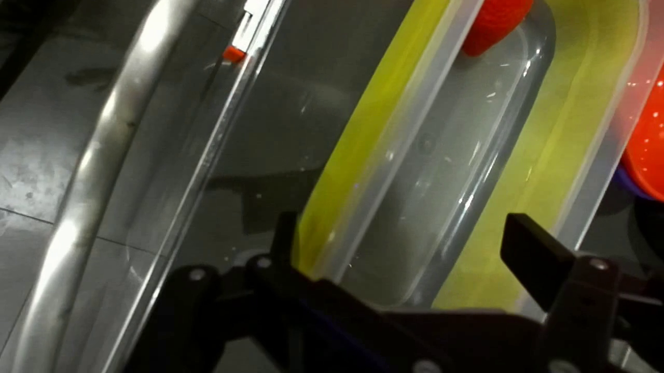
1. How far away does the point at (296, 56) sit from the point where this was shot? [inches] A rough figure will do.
7 in
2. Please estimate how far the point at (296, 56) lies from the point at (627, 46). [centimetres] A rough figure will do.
16 cm
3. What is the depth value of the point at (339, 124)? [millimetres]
196 mm
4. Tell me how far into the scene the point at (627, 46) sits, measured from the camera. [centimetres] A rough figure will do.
19 cm
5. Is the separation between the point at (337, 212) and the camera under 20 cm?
yes
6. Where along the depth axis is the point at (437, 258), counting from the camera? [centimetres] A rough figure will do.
24 cm
